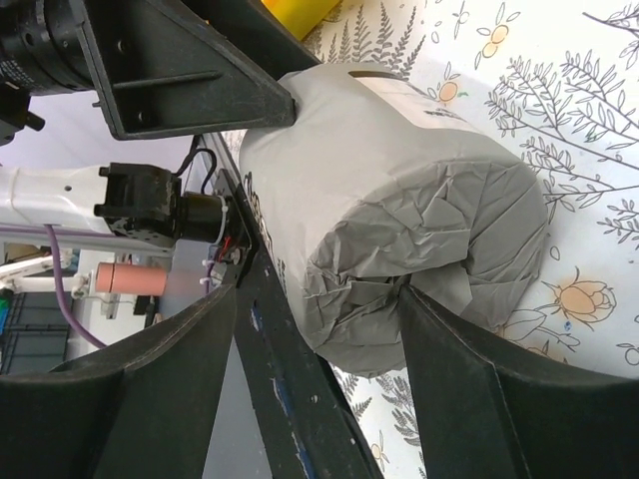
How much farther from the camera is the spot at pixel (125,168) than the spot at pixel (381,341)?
27.8 cm
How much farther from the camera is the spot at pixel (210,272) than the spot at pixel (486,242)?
42.6 cm
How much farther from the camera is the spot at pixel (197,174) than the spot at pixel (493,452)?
65.4 cm
